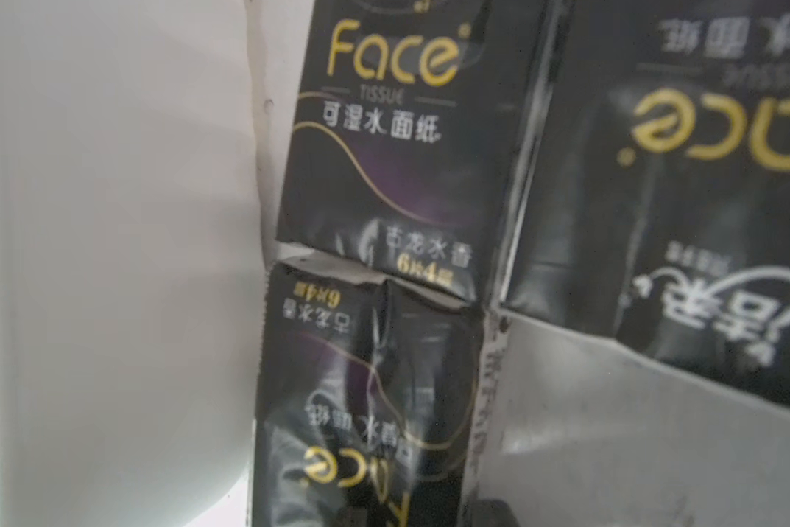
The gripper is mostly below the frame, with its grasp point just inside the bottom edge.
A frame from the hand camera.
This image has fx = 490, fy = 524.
In the plane normal to the approach direction, the tool must move to align with the held packet at (357, 411) by 0.3 inches to the left and 1.1 inches up.
